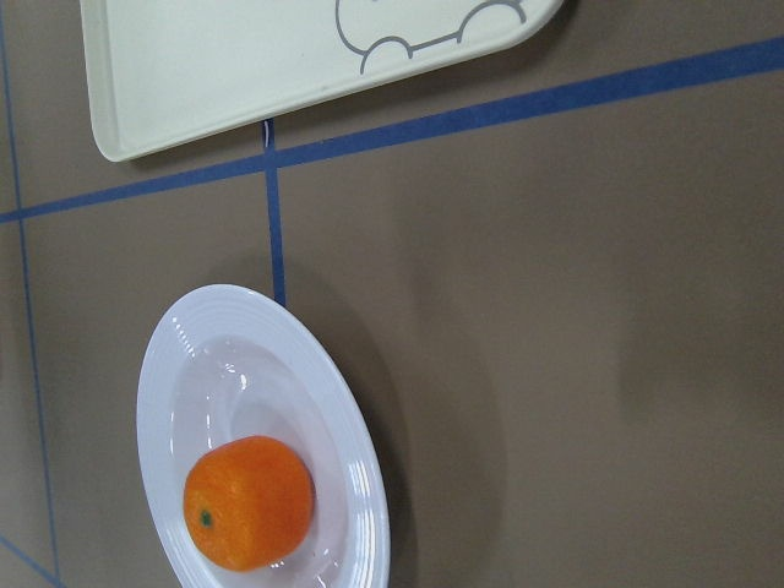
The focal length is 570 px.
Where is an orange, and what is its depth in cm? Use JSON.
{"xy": [249, 489], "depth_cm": 29.1}
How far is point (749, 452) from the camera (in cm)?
19.3
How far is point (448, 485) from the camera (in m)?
0.275
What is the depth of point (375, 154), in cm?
28.3
